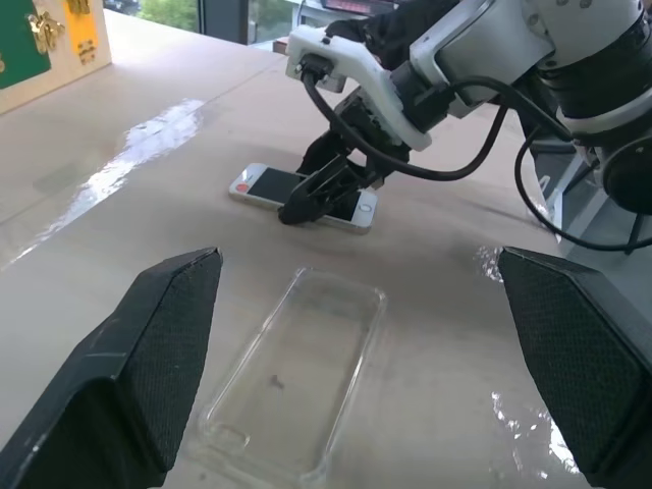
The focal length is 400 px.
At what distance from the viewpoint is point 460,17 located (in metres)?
0.22

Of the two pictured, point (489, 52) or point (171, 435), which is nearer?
point (171, 435)

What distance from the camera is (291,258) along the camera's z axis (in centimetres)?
28.0

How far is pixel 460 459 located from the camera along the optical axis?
18.7cm

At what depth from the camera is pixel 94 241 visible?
10.41 inches

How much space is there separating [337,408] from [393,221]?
6.81 inches

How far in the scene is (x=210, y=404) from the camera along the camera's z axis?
191mm

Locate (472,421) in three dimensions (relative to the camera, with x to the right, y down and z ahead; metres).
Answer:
(0.075, 0.089, 0.203)

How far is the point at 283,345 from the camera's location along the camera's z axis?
0.735 feet

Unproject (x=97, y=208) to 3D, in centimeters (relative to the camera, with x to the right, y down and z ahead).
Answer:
(-16.8, -2.8, 29.2)

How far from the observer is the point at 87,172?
326mm

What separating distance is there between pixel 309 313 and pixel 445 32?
0.595ft

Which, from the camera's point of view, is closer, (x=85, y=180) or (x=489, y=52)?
(x=489, y=52)

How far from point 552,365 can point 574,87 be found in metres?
0.22

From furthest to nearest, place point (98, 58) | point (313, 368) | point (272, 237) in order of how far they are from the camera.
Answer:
point (98, 58) → point (272, 237) → point (313, 368)

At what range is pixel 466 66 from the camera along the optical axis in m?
0.23

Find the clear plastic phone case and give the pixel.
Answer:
(295, 374)
